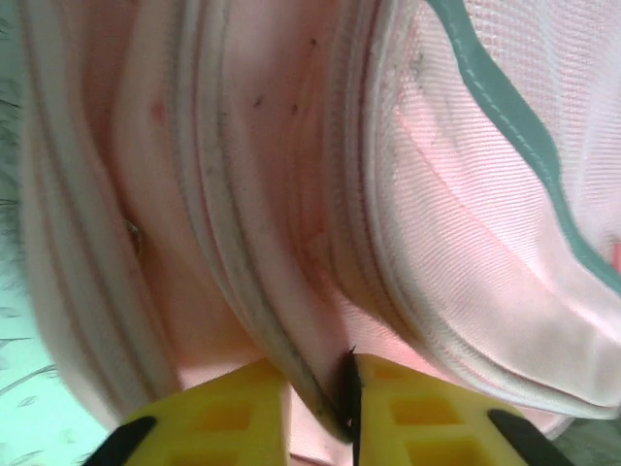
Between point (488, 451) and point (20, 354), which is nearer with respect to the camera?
point (488, 451)

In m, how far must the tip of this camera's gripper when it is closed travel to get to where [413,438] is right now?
0.038

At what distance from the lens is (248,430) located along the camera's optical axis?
0.198ft

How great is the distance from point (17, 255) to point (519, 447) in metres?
0.150

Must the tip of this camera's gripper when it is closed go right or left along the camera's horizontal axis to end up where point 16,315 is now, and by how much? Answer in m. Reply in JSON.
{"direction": "left", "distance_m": 0.103}

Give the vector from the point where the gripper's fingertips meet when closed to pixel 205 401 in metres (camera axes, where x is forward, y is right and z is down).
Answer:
(-0.024, -0.022, -0.003)

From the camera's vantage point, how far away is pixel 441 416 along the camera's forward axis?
0.066 meters

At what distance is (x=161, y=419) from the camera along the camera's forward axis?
6.3 centimetres

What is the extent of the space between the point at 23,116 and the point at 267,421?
126 mm

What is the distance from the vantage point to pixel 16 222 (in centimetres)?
12.5

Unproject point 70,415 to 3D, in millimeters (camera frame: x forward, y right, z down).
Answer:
(143, -93, 69)

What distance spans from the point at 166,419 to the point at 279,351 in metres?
0.026

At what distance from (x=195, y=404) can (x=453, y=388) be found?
0.159 ft

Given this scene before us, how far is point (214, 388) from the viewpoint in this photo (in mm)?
73

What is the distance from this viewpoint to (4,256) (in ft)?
0.405

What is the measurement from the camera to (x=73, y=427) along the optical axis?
144mm

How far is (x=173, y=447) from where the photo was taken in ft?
0.187

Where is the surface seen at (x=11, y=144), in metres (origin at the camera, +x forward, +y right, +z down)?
(0.121, -0.098, -0.029)

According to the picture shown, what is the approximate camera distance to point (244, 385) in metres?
0.074

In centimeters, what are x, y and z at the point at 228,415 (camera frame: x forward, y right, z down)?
(7.0, -1.6, 3.4)

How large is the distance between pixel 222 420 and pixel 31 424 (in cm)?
11.3

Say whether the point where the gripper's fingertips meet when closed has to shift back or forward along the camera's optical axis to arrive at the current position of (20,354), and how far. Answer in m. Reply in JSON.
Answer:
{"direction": "forward", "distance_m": 0.036}

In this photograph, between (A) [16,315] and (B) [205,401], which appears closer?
(B) [205,401]
